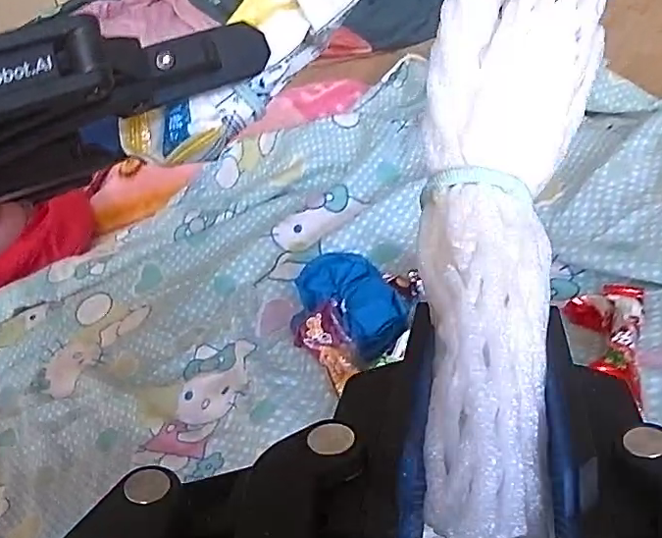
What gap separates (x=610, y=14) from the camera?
2.262 ft

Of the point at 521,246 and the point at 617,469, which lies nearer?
the point at 617,469

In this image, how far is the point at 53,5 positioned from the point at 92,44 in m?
2.833

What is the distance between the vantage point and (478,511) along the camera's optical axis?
0.299ft

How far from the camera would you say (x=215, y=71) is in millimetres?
176

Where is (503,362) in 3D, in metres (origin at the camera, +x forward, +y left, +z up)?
(0.094, -0.027, -0.016)

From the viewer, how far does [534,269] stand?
10.3 centimetres

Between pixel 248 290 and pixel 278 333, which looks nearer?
pixel 278 333

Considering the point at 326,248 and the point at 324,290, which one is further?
the point at 326,248

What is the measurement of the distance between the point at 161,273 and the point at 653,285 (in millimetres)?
397

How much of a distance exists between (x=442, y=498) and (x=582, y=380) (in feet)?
0.100

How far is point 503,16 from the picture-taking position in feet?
0.435

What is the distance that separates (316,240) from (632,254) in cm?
24.9

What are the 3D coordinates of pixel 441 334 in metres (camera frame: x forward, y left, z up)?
(0.106, -0.019, -0.012)

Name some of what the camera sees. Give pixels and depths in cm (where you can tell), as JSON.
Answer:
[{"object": "red wrapper", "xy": [614, 326]}, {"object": "blue wrapper", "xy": [350, 291], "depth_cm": 34.5}, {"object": "white foam net sleeve", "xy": [502, 139]}]

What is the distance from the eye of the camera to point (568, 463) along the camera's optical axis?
75 mm

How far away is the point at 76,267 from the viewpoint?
1.949ft

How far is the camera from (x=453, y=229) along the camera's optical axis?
4.45 inches
